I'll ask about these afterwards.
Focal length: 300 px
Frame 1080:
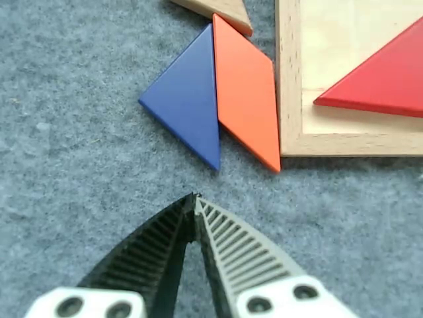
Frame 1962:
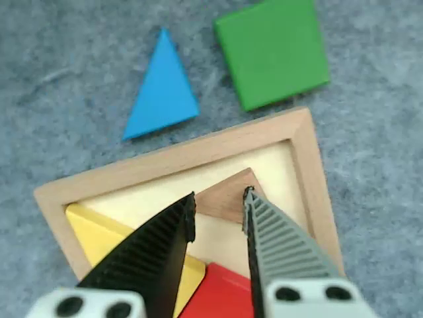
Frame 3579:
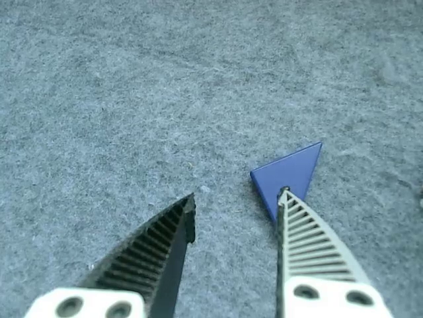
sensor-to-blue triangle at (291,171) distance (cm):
17.4
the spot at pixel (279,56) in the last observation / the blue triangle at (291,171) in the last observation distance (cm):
8.7
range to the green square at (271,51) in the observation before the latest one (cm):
10.9
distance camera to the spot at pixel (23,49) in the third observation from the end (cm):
14.0
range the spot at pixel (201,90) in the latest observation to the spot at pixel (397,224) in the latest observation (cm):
14.5
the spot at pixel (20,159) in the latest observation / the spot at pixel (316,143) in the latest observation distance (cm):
19.3
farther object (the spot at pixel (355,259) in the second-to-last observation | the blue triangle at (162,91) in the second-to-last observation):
spot at pixel (355,259) in the second-to-last observation
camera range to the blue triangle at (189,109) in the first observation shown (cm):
12.7
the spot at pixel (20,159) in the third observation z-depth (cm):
20.2
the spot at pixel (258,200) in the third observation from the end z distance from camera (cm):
13.2
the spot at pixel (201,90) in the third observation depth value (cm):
20.7
